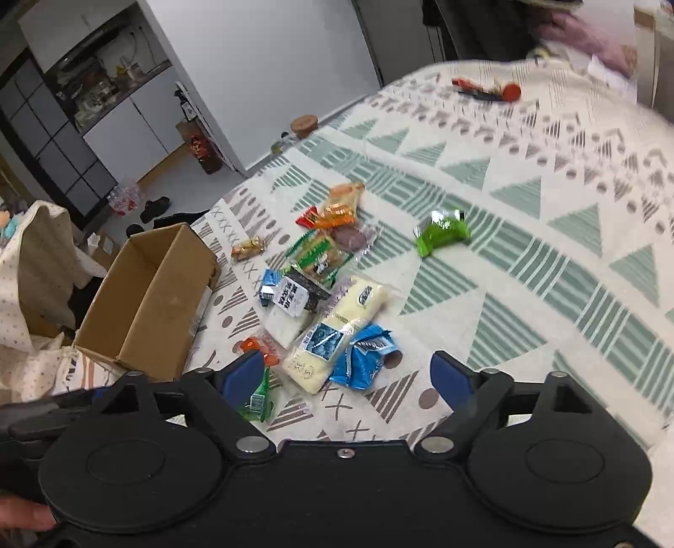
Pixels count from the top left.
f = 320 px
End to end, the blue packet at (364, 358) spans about 5.8 centimetres.
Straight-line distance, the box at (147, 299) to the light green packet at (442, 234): 32.6 centimetres.
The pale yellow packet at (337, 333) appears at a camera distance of 26.7 centimetres.
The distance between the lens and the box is 30.2 centimetres.
